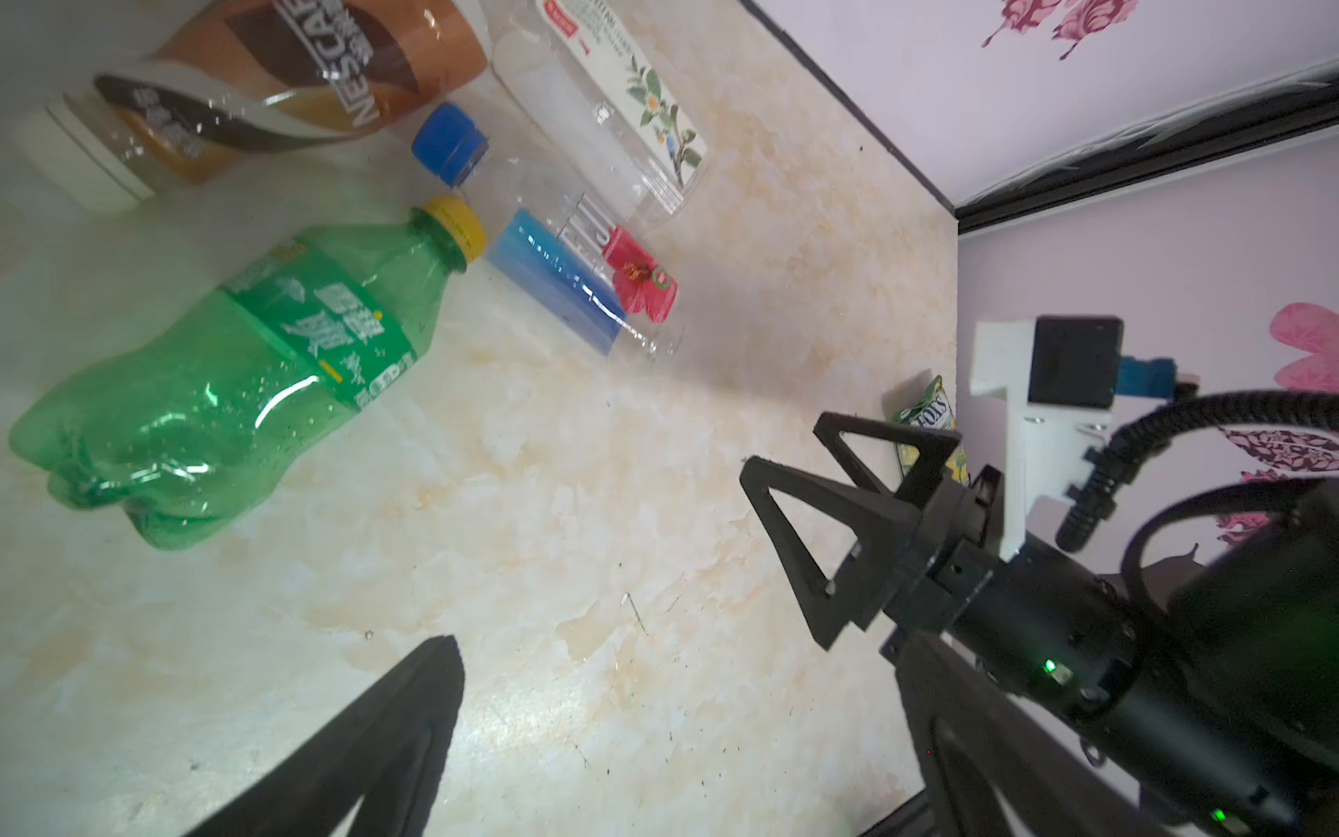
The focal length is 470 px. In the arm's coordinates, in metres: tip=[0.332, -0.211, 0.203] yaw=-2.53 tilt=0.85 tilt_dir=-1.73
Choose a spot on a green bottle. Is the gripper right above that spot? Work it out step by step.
Green bottle: pixel (174, 431)
Where the gripper would land: (441, 536)
Error right in the picture ≈ -0.091 m
Error up in the picture ≈ 0.048 m
Picture right, in the arm's axes = (cos(yaw), sin(yaw)) = (cos(-2.53), sin(-2.53)) = (-0.819, -0.574)
Picture up, in the arm's axes = (-sin(yaw), cos(yaw)) = (0.574, -0.819)
Move = error right × picture right + error up × picture up = -0.091 × (-0.819, -0.574) + 0.048 × (0.574, -0.819) = (0.102, 0.013) m
Target = tip + move = (0.332, -0.211) + (0.102, 0.013) = (0.434, -0.198) m
Distance to move = √(0.102² + 0.013²) = 0.103 m
Lined up (within 0.02 m)? 0.103 ≥ 0.02, so no
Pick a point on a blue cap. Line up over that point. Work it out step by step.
Blue cap: pixel (448, 144)
Where the gripper would land: (441, 536)
Error right in the picture ≈ -0.014 m
Error up in the picture ≈ 0.173 m
Picture right, in the arm's axes = (cos(yaw), sin(yaw)) = (cos(-2.53), sin(-2.53)) = (-0.819, -0.574)
Picture up, in the arm's axes = (-sin(yaw), cos(yaw)) = (0.574, -0.819)
Move = error right × picture right + error up × picture up = -0.014 × (-0.819, -0.574) + 0.173 × (0.574, -0.819) = (0.111, -0.134) m
Target = tip + move = (0.332, -0.211) + (0.111, -0.134) = (0.443, -0.345) m
Distance to move = √(0.111² + (-0.134)²) = 0.174 m
Already lined up (within 0.02 m)? 0.174 ≥ 0.02, so no
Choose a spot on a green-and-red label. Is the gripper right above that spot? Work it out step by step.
Green-and-red label: pixel (295, 286)
Where the gripper would land: (441, 536)
Error right in the picture ≈ -0.064 m
Error up in the picture ≈ 0.096 m
Picture right, in the arm's axes = (cos(yaw), sin(yaw)) = (cos(-2.53), sin(-2.53)) = (-0.819, -0.574)
Picture up, in the arm's axes = (-sin(yaw), cos(yaw)) = (0.574, -0.819)
Move = error right × picture right + error up × picture up = -0.064 × (-0.819, -0.574) + 0.096 × (0.574, -0.819) = (0.108, -0.042) m
Target = tip + move = (0.332, -0.211) + (0.108, -0.042) = (0.440, -0.253) m
Distance to move = √(0.108² + (-0.042)²) = 0.116 m
Lined up (within 0.02 m)? 0.116 ≥ 0.02, so no
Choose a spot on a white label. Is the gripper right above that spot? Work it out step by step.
White label: pixel (588, 27)
Where the gripper would land: (441, 536)
Error right in the picture ≈ 0.044 m
Error up in the picture ≈ 0.244 m
Picture right, in the arm's axes = (cos(yaw), sin(yaw)) = (cos(-2.53), sin(-2.53)) = (-0.819, -0.574)
Picture up, in the arm's axes = (-sin(yaw), cos(yaw)) = (0.574, -0.819)
Move = error right × picture right + error up × picture up = 0.044 × (-0.819, -0.574) + 0.244 × (0.574, -0.819) = (0.104, -0.225) m
Target = tip + move = (0.332, -0.211) + (0.104, -0.225) = (0.436, -0.436) m
Distance to move = √(0.104² + (-0.225)²) = 0.248 m
Lined up (within 0.02 m)? 0.248 ≥ 0.02, so no
